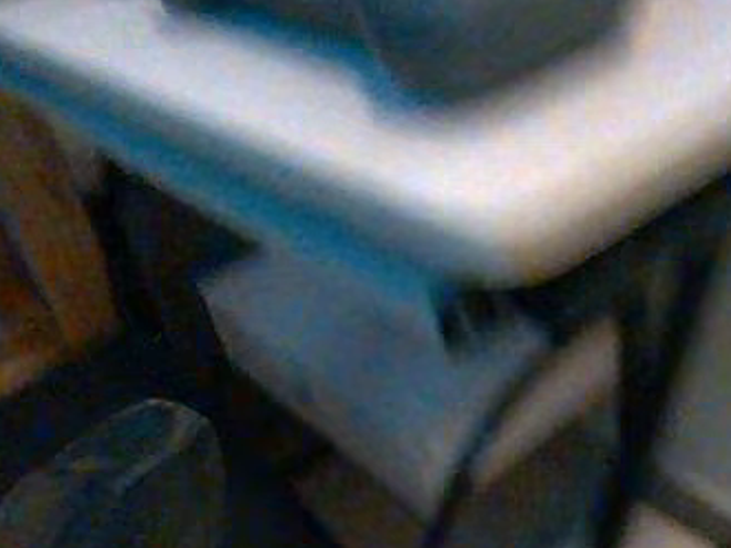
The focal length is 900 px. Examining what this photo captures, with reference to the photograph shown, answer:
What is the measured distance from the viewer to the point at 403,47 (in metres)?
0.24

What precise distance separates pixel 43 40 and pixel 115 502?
36.3 centimetres

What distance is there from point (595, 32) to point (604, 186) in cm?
6.7

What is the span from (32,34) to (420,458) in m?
0.38

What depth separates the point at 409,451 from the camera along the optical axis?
2.107 feet

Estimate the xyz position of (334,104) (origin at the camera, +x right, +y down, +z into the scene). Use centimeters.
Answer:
(-0.9, -5.0, 27.6)

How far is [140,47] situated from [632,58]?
191mm

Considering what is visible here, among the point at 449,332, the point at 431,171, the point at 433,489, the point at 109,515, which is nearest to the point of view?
the point at 109,515

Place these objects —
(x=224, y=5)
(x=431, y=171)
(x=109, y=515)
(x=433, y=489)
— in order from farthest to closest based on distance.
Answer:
(x=433, y=489), (x=224, y=5), (x=431, y=171), (x=109, y=515)

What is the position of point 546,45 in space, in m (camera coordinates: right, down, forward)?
(0.051, -0.063, 0.251)

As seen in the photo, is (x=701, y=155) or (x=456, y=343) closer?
(x=701, y=155)

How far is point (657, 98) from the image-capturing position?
9.75 inches

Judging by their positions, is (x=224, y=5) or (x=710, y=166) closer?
(x=710, y=166)

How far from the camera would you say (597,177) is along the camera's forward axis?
21.8 cm

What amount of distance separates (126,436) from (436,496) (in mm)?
616

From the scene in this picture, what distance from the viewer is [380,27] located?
0.24 m

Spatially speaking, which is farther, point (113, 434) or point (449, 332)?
point (449, 332)

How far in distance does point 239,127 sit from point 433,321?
0.09 metres

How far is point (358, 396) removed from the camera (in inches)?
27.11

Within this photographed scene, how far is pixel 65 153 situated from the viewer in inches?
31.62

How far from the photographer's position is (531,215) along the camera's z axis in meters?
0.21

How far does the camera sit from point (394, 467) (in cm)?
67.3

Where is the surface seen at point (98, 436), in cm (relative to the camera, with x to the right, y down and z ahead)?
(-2.5, 1.6, 8.6)
